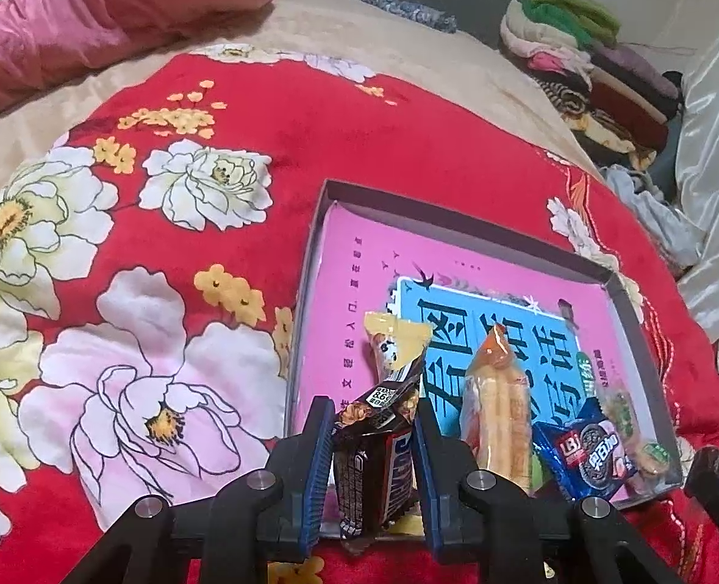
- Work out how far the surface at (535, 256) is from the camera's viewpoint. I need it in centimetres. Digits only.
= 31.6
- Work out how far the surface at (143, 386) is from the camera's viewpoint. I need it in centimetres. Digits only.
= 17.3
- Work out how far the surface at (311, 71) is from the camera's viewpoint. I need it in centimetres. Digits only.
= 44.5
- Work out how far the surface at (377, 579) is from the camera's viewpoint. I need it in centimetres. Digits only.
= 13.6
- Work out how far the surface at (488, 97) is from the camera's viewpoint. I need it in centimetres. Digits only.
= 72.1
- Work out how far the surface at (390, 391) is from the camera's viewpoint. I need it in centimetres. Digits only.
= 11.7
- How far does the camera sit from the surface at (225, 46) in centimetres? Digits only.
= 45.5
